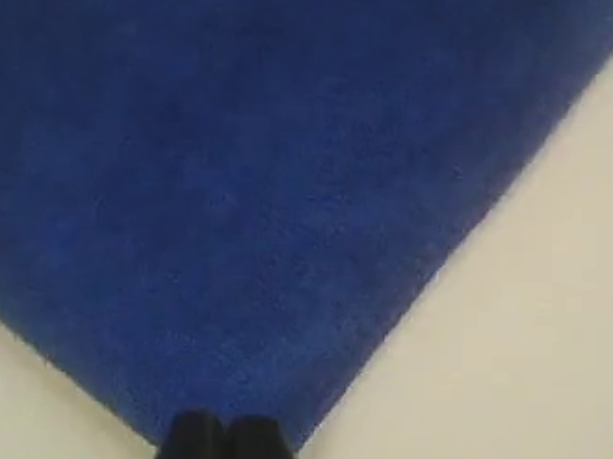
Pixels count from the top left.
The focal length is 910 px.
The distance between the lens and pixel [77, 261] is 9.2 inches.
Looking through the camera, pixel [430, 428] is about 9.1 inches away.
The camera sees pixel [147, 101] at a depth of 9.3 inches.
In this image, the depth of pixel [428, 43] is roughly 9.3 inches.
The distance between the lens and pixel [47, 209] is 9.3 inches.
